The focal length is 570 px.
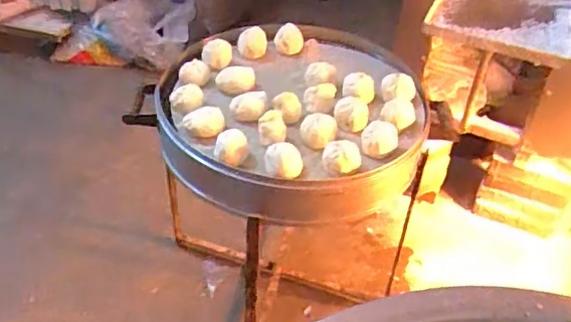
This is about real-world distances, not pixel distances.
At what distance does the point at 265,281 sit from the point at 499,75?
85.3 cm

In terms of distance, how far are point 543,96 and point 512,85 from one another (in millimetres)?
92

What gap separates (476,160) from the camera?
5.790 feet

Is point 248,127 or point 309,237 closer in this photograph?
point 248,127

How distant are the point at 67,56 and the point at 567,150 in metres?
1.826

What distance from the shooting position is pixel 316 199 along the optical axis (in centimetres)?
101.5

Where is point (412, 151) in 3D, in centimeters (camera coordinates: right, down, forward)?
(23.8, -1.8, 106.1)

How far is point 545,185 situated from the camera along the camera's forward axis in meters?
1.761

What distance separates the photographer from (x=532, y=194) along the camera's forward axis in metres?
1.784

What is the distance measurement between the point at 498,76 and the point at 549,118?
0.733 ft

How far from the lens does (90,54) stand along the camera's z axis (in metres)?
2.220

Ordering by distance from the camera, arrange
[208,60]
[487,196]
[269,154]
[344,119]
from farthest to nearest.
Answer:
[487,196] → [208,60] → [344,119] → [269,154]

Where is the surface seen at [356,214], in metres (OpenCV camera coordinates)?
(0.132, 0.100, 1.057)

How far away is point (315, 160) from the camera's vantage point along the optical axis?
1096mm

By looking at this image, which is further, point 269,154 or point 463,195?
point 463,195

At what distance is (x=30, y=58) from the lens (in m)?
2.273

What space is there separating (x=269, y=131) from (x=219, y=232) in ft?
1.794

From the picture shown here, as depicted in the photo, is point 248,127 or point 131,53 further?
point 131,53

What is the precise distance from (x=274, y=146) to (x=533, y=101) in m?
0.942

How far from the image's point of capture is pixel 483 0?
4.851 feet

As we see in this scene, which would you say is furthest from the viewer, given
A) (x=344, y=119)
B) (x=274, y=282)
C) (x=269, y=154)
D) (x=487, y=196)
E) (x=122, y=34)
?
(x=122, y=34)

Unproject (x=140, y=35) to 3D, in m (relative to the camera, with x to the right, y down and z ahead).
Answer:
(-0.559, -0.482, 2.181)

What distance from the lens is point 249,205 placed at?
1.047 metres
